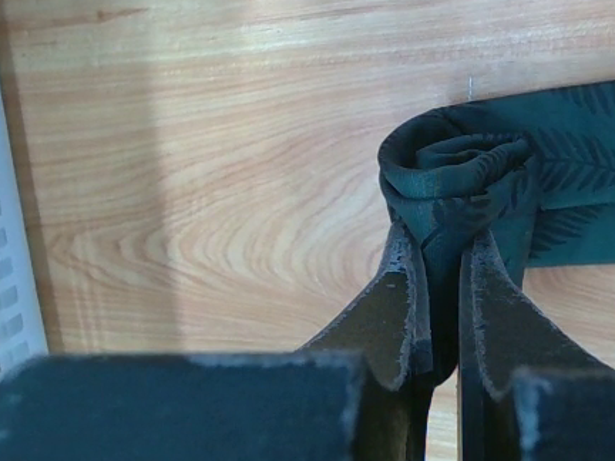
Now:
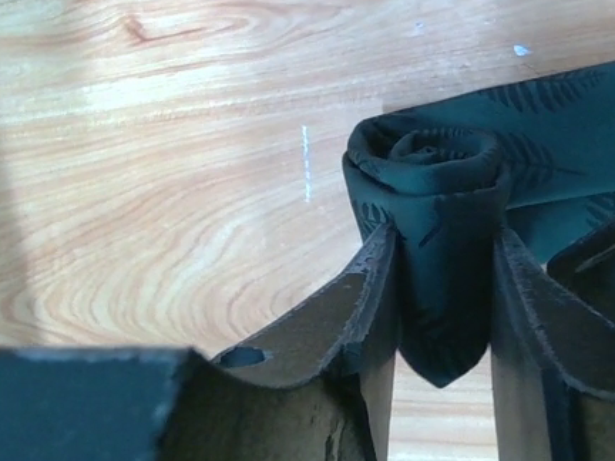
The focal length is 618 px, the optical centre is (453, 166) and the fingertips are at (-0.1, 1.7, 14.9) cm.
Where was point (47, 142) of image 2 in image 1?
[198, 82]
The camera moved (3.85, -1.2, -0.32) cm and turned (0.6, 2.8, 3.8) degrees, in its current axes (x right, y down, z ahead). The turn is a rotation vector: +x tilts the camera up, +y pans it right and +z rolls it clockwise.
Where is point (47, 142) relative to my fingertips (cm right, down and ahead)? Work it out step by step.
Match in image 1: (198, 82)
Lens distortion: small
With the camera's turn undone = (198, 82) rotated by (-0.6, -2.8, -3.8) degrees = (157, 105)
Shift in x = 157 - 47 = 110 px
Pixels from centre = 157 - 453 = -296 px
Depth = (focal length · move right - pixels from centre · move ahead) / shift = (618 · 3.85 - (-296) · (-0.32)) / 110 = (2379.3 - 94.72) / 110 = 2284.58 / 110 = 20.8 cm
Right of the camera = (x - centre x) · depth / focal length = (47 - 453) · 20.8 / 618 = -13.7 cm
Down from the camera = (y - centre y) · depth / focal length = (142 - 166) · 20.8 / 618 = -0.8 cm
Offset = (right, down, depth) - fingertips = (-13.7, -0.8, 20.8) - (-0.1, 1.7, 14.9) = (-13.6, -2.5, 5.9) cm
Would closing now pinch that exact spot? no
